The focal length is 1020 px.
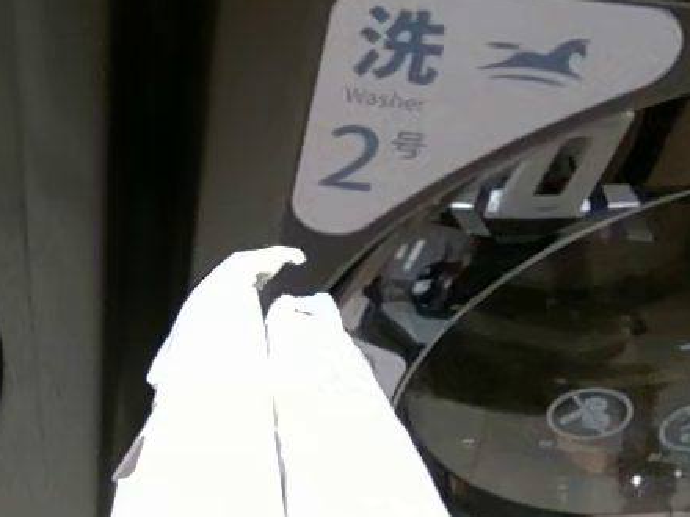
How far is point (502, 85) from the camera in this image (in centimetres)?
49.5

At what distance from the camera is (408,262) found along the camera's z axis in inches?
23.15

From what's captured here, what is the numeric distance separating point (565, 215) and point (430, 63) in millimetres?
131

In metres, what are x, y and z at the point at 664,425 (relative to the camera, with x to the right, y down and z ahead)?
(0.210, 0.115, 0.737)

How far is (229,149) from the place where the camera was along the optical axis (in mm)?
540

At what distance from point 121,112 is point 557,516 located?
48.5 cm

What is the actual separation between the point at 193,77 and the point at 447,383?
268 mm

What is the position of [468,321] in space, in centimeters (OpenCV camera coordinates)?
(6.8, 3.9, 63.5)

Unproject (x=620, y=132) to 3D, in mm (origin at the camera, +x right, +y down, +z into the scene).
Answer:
(124, -58, 523)

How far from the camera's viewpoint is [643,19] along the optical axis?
471 millimetres

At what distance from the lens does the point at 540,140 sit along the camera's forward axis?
1.708ft

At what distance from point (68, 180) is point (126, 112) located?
49 mm

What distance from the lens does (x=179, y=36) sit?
53.7cm

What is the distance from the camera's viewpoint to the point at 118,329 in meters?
0.706

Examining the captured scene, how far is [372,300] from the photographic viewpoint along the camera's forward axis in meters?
0.605

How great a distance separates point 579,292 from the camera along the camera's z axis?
624 millimetres

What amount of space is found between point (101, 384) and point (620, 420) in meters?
0.362

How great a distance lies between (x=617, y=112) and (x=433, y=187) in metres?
0.091
